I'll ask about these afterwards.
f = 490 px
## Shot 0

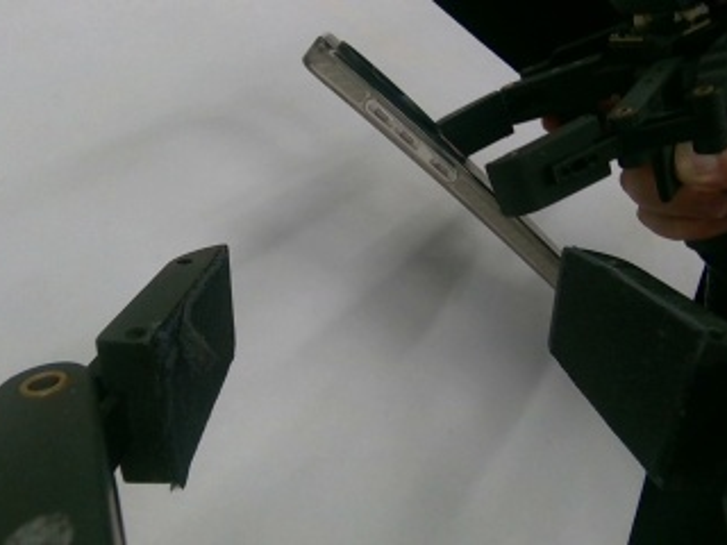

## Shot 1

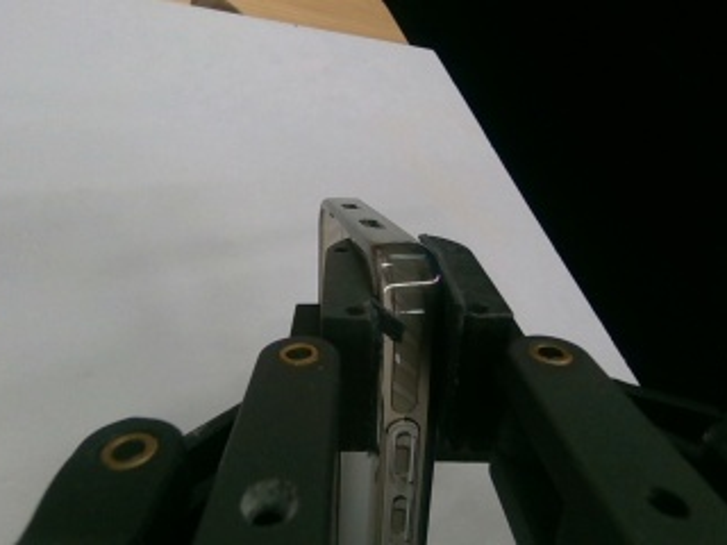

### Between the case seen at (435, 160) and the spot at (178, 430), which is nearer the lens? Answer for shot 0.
the spot at (178, 430)

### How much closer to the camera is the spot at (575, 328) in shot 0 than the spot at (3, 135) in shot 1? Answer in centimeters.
10.7 centimeters

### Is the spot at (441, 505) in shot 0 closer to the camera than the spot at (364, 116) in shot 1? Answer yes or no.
yes

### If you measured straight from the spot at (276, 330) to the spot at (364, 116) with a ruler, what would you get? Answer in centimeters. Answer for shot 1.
21.1 centimeters

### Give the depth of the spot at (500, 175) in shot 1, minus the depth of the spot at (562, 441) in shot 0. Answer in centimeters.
21.7 centimeters

